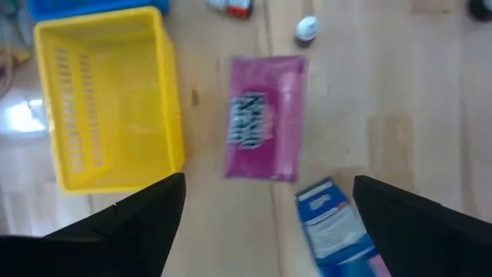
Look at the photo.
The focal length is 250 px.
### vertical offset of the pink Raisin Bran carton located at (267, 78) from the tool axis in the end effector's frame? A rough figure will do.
42 millimeters up

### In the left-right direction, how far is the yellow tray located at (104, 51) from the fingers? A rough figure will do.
161 millimeters left

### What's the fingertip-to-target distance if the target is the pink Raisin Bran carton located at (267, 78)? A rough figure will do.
approximately 57 millimeters

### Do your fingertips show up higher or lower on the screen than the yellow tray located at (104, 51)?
lower

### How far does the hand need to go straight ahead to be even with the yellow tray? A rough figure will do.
approximately 178 millimeters

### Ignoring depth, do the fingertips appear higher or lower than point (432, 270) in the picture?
higher

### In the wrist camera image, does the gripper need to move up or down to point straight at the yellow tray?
up

